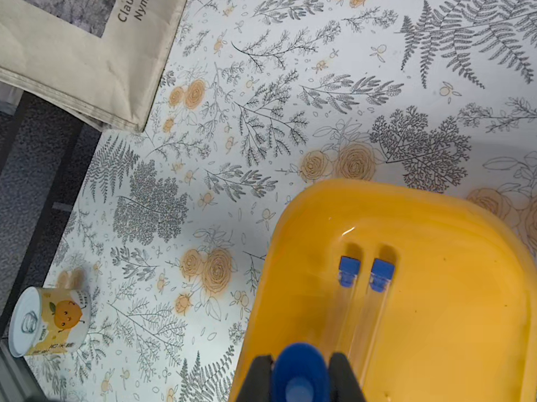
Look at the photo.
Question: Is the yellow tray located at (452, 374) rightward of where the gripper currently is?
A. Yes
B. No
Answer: A

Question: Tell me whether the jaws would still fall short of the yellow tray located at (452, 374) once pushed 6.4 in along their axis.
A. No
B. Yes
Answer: A

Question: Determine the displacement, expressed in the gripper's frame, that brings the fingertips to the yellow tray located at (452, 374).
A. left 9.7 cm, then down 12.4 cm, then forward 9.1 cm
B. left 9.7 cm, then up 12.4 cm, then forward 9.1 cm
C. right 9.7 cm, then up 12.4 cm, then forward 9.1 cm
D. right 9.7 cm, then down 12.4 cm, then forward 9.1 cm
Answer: D

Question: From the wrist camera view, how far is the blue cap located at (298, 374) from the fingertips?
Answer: 1.1 cm

